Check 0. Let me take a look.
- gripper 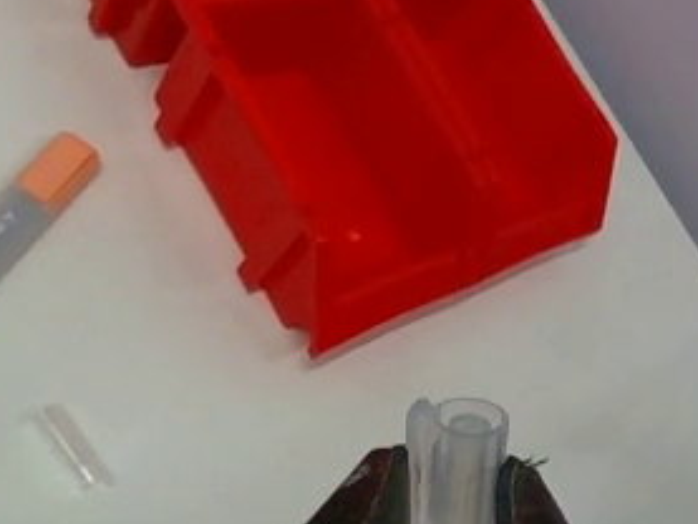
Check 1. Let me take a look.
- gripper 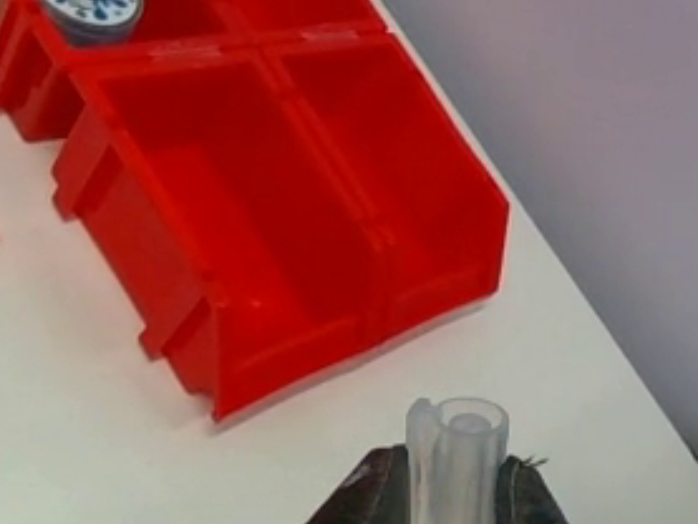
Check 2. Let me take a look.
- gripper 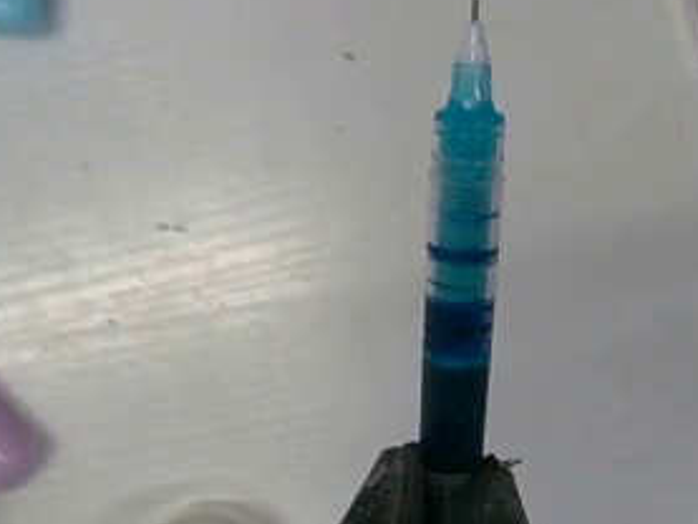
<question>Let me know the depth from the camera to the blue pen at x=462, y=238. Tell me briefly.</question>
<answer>Looks like 5.1 in.</answer>
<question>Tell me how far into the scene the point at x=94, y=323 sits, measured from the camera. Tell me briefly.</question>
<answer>Depth: 12.6 in.</answer>
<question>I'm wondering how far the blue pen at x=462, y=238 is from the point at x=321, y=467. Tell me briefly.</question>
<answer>~8.0 in</answer>
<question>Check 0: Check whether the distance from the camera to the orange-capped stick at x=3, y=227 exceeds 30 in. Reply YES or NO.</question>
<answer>NO</answer>
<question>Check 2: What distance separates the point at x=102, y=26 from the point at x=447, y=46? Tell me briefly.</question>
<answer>~4.2 in</answer>
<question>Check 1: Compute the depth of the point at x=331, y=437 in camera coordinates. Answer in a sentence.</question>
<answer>I'd say 22.3 in.</answer>
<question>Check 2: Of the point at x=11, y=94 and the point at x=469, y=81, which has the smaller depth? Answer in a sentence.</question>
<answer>The point at x=469, y=81 sits closer.</answer>
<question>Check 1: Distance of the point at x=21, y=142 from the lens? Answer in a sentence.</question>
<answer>I'd say 22.5 in.</answer>
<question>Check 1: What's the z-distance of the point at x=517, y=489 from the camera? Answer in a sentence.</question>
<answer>It's 4.8 in away.</answer>
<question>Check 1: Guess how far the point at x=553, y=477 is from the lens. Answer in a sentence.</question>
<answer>The point at x=553, y=477 sits about 25.3 in away.</answer>
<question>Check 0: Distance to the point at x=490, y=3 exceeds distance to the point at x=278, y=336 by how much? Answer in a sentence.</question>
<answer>That's about 4.5 in.</answer>
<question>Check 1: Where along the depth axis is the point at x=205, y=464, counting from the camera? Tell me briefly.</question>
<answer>Estimated at 20.4 in.</answer>
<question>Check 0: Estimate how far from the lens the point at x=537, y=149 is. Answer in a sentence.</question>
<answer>I'd estimate 25.5 in.</answer>
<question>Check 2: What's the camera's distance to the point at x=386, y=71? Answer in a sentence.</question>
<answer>I'd say 12.7 in.</answer>
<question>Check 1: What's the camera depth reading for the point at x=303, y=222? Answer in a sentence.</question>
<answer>It's 23.2 in away.</answer>
